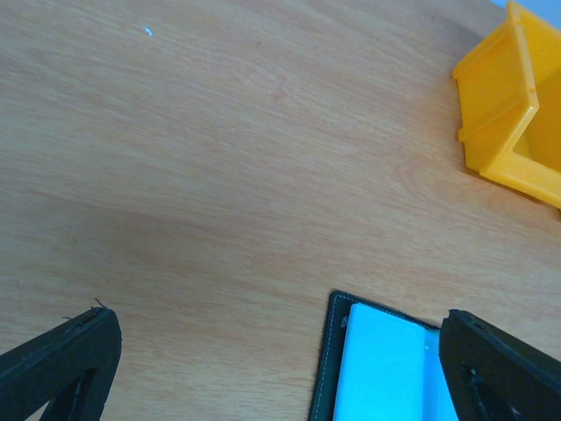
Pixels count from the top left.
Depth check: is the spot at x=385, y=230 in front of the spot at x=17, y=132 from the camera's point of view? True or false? False
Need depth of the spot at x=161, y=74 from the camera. 251 mm
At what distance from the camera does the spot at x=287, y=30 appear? 320 mm
